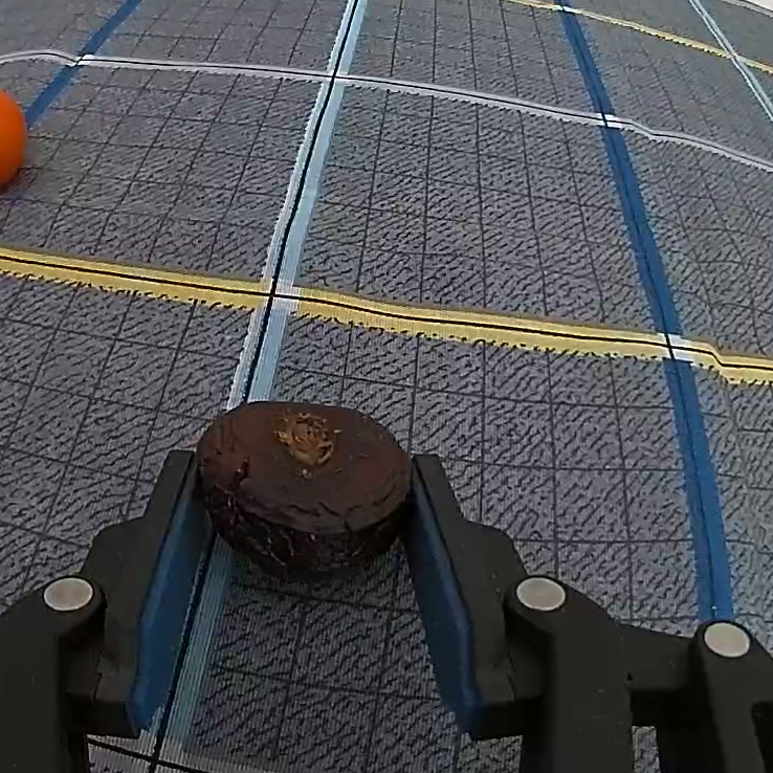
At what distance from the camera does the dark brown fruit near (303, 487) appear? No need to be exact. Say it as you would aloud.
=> one hundred two millimetres
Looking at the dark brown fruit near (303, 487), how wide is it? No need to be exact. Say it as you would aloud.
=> thirty-five millimetres
